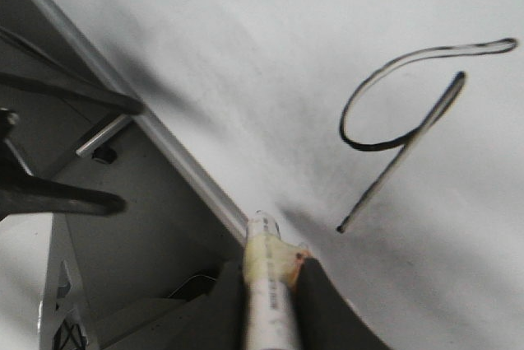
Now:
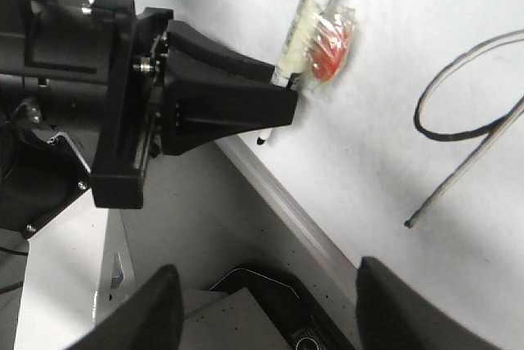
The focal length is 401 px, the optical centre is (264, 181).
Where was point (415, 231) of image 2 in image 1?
[347, 236]
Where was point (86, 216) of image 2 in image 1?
[28, 224]
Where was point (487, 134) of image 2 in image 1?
[403, 145]
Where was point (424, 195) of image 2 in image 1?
[352, 202]
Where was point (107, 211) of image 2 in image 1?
[51, 217]
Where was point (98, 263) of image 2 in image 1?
[43, 272]
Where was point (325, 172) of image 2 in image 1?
[263, 180]
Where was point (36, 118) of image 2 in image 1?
moved
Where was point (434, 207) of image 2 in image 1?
[362, 213]
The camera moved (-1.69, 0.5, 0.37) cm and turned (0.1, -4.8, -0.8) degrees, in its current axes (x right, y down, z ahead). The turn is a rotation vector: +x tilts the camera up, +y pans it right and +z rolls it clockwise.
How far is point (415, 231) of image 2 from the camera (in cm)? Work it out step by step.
Match in image 1: (347, 236)
Lens distortion: small
Without the rotation = (347, 236) rotated by (-0.1, 4.8, 0.8) degrees = (382, 239)
Disparity in x = 382 − 415 = -33 px
Pixels from centre = 382 − 264 = 118 px
Depth = (focal length × move right − pixels from centre × move ahead) / disparity = (401 × (-1.69) − 118 × 0.37) / (-33) = (-677.69 − 43.66) / (-33) = -721.35 / (-33) = 21.9 cm
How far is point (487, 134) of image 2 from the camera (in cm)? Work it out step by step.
Match in image 1: (403, 145)
Lens distortion: small
Without the rotation = (403, 145) rotated by (-0.1, 4.8, 0.8) degrees = (442, 147)
Disparity in x = 442 − 487 = -45 px
Pixels from centre = 442 − 264 = 178 px
Depth = (focal length × move right − pixels from centre × move ahead) / disparity = (401 × (-1.69) − 178 × 0.37) / (-45) = (-677.69 − 65.86) / (-45) = -743.55 / (-45) = 16.5 cm
